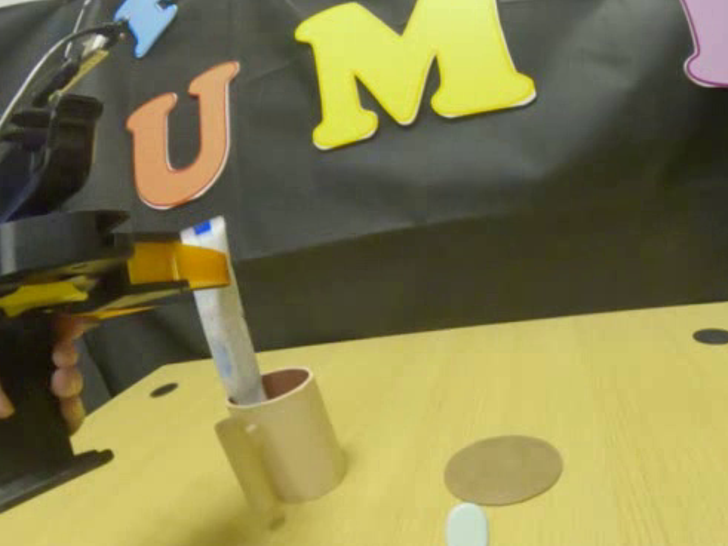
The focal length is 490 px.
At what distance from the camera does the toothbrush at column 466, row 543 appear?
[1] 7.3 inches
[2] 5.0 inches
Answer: [2]
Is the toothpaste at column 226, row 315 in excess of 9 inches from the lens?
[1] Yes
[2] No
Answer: [1]
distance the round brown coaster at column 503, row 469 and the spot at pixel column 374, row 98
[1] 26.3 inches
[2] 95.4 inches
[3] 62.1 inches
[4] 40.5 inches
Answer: [1]
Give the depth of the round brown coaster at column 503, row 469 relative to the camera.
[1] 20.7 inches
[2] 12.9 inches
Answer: [2]
